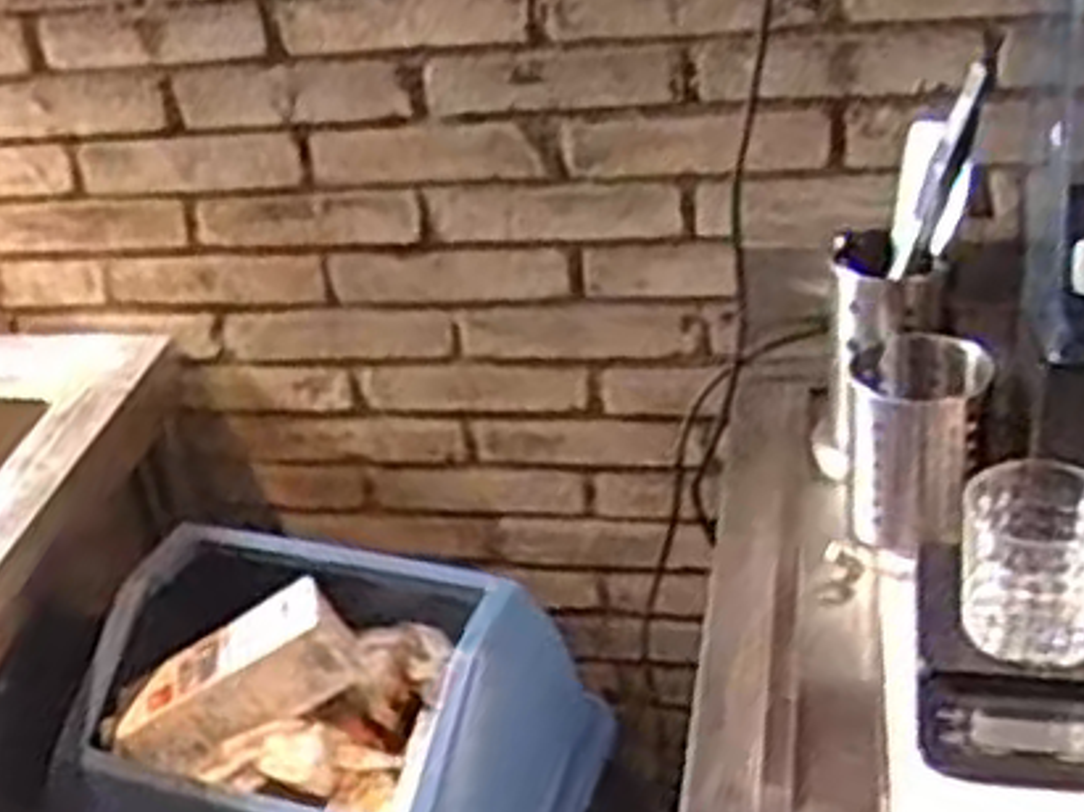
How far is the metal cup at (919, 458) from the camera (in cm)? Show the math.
Opposite edges: (931, 331), (882, 553)
True size ≈ 15.7 cm
Size in the image = √((931 - 882)² + (553 - 331)²) = 227 px
Focal length ≈ 1520 px
Depth = focal length × true size / size in the image = 1520 × 15.7 / 227 = 105.1 cm
